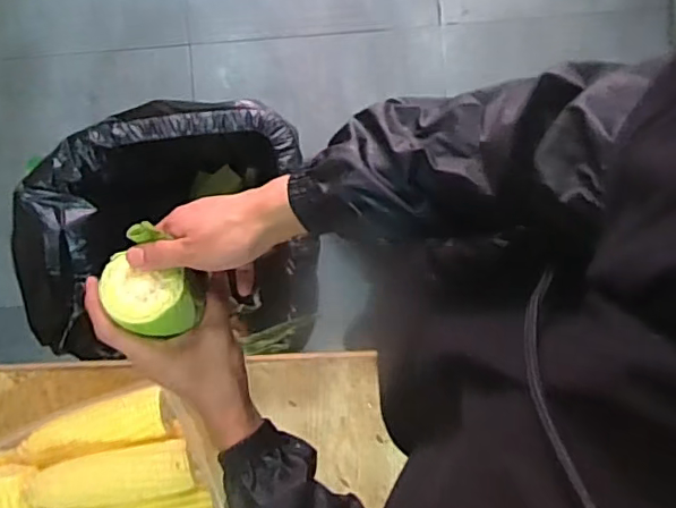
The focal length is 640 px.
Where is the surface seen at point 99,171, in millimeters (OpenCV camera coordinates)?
(-398, -137, 1040)

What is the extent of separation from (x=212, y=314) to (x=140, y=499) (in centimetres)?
28.5

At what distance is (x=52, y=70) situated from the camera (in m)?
1.539

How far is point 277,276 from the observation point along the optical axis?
1.054 m

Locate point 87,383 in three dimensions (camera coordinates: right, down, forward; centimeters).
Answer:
(-33.5, 17.3, 83.9)

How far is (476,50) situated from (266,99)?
535 mm

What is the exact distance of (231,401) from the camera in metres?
0.533

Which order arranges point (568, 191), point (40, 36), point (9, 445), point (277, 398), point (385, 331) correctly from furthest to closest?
point (40, 36) > point (277, 398) > point (9, 445) > point (385, 331) > point (568, 191)

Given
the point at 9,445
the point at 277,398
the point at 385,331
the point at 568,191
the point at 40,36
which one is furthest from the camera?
the point at 40,36

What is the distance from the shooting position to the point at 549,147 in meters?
0.343

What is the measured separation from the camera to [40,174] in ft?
3.320

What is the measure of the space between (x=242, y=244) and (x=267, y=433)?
0.558 feet

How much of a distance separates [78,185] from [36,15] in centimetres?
78.5

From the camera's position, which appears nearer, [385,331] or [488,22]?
[385,331]

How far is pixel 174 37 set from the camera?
5.075 feet

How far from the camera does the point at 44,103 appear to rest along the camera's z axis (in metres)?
1.542

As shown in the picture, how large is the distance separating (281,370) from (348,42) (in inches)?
40.92

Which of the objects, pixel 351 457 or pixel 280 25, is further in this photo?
pixel 280 25

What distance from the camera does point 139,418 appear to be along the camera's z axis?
0.700 meters

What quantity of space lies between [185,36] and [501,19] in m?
0.774

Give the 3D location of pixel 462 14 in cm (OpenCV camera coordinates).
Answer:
(30.4, -58.9, 158.1)

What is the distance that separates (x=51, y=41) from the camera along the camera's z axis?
1.539 metres

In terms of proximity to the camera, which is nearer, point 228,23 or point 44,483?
point 44,483
